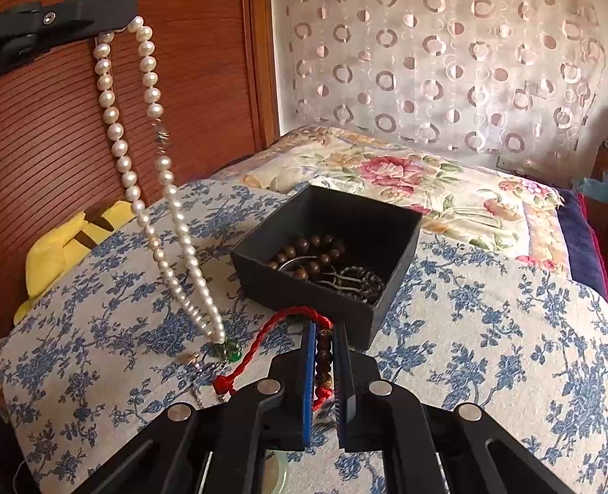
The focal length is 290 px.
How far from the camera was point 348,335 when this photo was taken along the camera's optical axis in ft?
0.69

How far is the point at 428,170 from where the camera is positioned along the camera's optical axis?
109.2 cm

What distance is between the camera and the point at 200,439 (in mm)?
62

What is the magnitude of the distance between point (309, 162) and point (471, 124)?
4.155 ft

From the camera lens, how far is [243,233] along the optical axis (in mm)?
347

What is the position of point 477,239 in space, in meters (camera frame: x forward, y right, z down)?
(0.734, 0.505, -0.028)

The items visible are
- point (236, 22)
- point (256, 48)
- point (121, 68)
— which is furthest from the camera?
point (256, 48)

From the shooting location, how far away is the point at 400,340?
0.22m

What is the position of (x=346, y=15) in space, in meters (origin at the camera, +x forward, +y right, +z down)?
(1.512, 0.262, -1.626)

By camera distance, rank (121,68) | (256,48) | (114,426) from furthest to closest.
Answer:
1. (256,48)
2. (121,68)
3. (114,426)

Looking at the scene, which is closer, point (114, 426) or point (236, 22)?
point (114, 426)

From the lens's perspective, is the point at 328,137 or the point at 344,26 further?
the point at 344,26

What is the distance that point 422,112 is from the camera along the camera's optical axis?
1717mm

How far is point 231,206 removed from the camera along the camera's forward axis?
15.90 inches

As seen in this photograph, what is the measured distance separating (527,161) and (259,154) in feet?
5.67

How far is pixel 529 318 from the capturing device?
8.23 inches

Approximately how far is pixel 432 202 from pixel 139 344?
935 mm

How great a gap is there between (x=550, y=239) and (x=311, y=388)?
1044mm

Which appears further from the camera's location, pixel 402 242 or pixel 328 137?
pixel 328 137

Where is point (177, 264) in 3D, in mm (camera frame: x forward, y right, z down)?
(313, -148, 19)

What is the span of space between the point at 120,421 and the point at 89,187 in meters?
0.84

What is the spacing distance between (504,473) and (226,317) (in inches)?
9.53

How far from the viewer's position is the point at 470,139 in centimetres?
164.4
